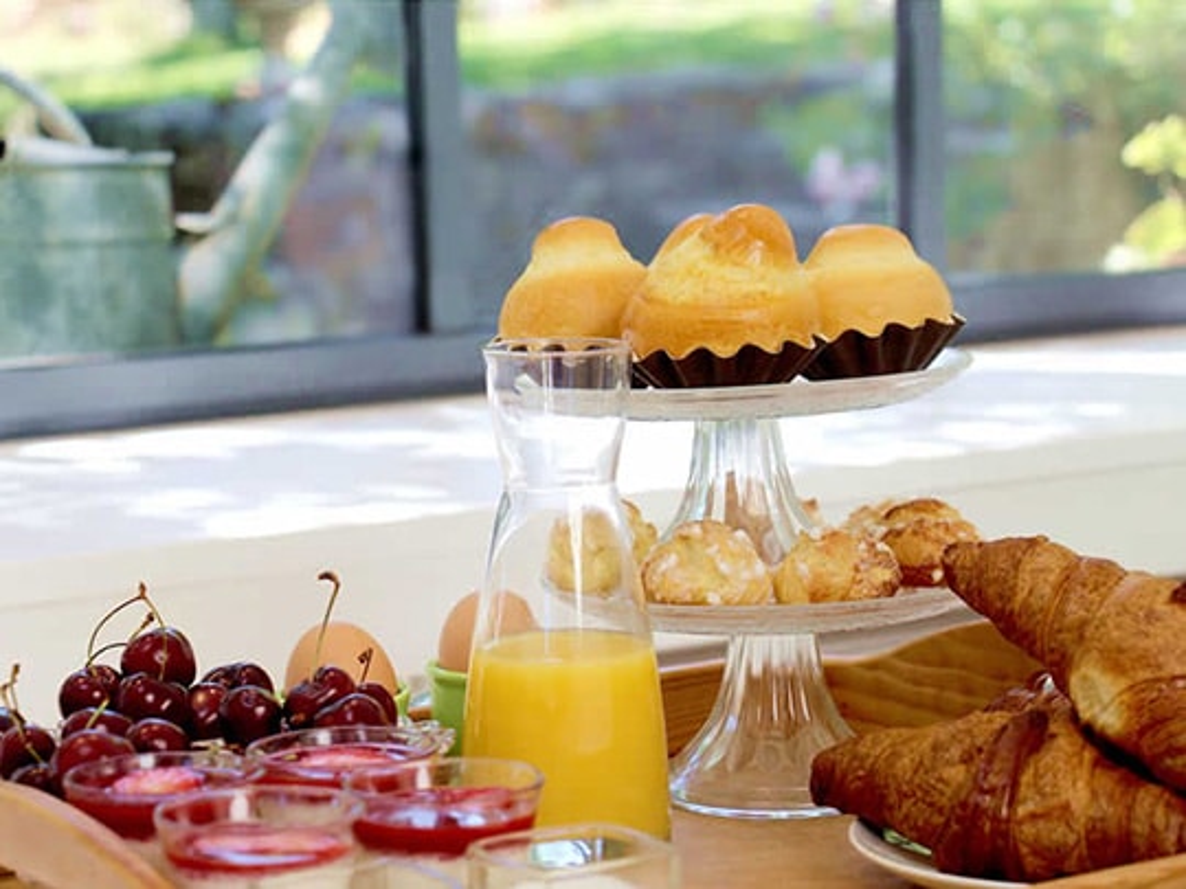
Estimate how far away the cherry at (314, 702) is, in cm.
130.0
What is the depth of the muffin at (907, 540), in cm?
139.9
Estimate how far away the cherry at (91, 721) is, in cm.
127.4
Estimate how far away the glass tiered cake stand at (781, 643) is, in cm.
141.7
